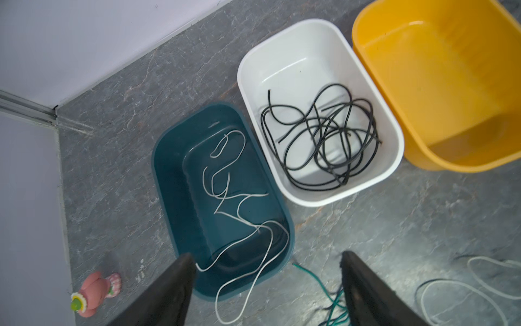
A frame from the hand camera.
How much more must the gripper move forward for its fingers to be level with the teal tub seen at (169, 174)? Use mm. A rough figure will do.
206 mm
How much more must the gripper move forward for its fingers to be level with the pink toy seen at (93, 293)? Use mm. A rough figure will do.
114 mm
How much more must the gripper move forward for its fingers to be level with the white tub seen at (310, 25)? Use mm. A rough figure will do.
274 mm
Should the jaws be shifted right to match up with the teal tub seen at (169, 174)? Reply YES or NO.
NO
how much do we translate the arm in the plane normal to the approach direction to target the pink toy seen at (93, 293)
Use mm. A rough figure will do.
Left 270 mm, down 220 mm
Horizontal and vertical move so the jaws point at the white tub seen at (310, 25)? Use mm. A rough figure will do.
Right 75 mm, up 135 mm
